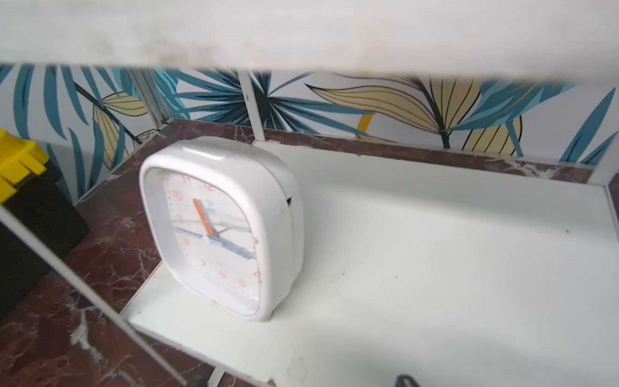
Q: Can you tell how far the white clock at 222,228 is from the camera?
A: 0.171 metres
Q: What is the distance between the camera and pixel 385,360?
A: 0.167 metres
Q: Please give distance of the white clock at 222,228 from pixel 261,276.
A: 0.035 metres
